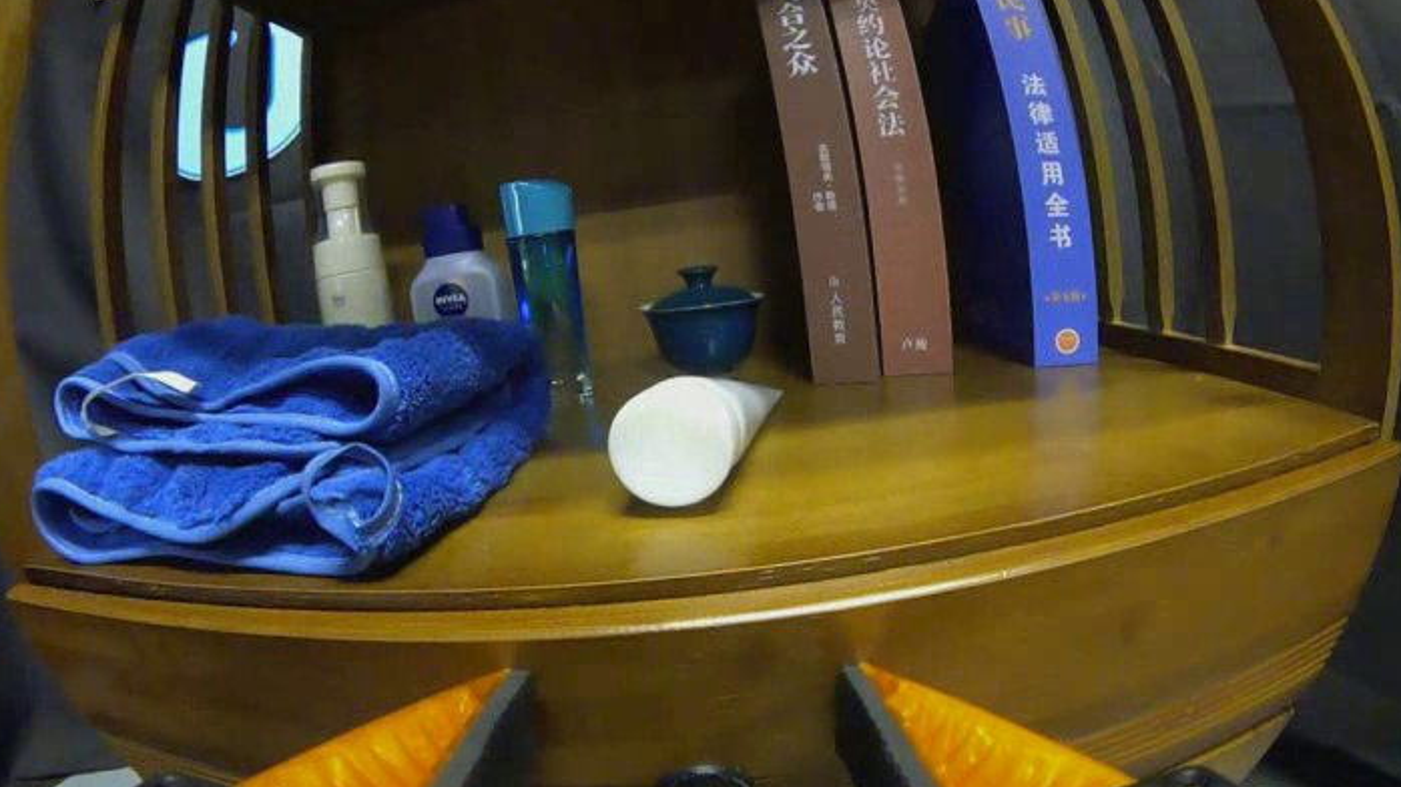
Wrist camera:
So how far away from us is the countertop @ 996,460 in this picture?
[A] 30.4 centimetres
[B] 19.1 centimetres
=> [B] 19.1 centimetres
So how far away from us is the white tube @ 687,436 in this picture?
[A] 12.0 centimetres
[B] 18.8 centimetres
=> [B] 18.8 centimetres
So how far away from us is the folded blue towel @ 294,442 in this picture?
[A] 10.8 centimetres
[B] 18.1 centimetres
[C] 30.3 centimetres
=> [B] 18.1 centimetres
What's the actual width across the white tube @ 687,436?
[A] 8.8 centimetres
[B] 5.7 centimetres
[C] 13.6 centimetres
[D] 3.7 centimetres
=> [D] 3.7 centimetres
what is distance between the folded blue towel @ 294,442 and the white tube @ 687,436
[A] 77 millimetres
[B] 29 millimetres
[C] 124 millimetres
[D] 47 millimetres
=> [C] 124 millimetres
